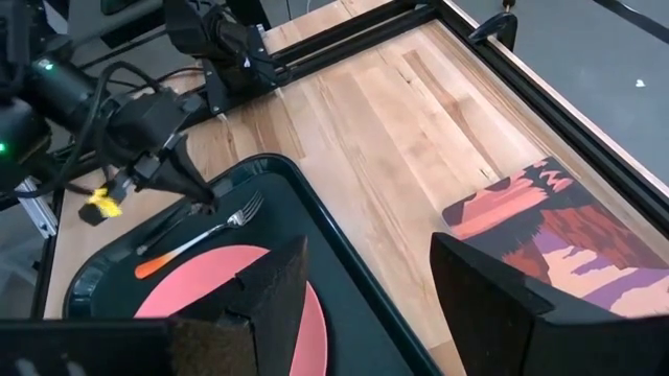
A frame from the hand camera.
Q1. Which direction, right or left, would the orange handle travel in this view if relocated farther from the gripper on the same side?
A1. Left

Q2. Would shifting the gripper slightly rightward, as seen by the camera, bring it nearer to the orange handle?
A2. No

